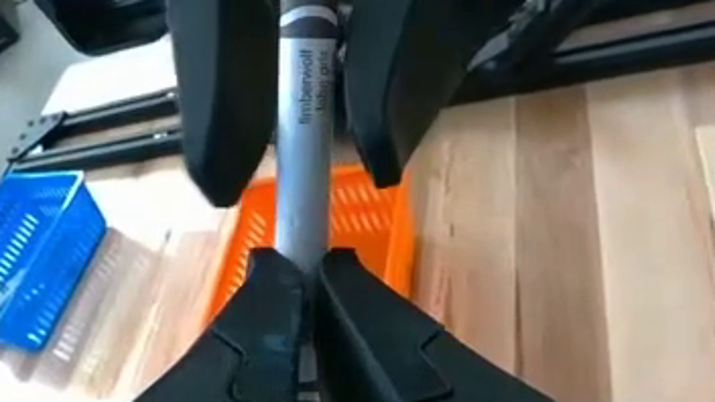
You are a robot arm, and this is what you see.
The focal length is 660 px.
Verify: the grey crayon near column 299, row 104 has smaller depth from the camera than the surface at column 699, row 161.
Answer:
Yes.
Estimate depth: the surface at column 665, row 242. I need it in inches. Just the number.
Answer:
14.7
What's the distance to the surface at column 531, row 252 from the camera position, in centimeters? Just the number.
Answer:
39.7
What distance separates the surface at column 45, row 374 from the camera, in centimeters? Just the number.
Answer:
47.7
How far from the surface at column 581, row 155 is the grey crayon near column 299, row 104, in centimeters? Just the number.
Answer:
35.7
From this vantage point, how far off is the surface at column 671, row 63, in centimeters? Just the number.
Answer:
43.9
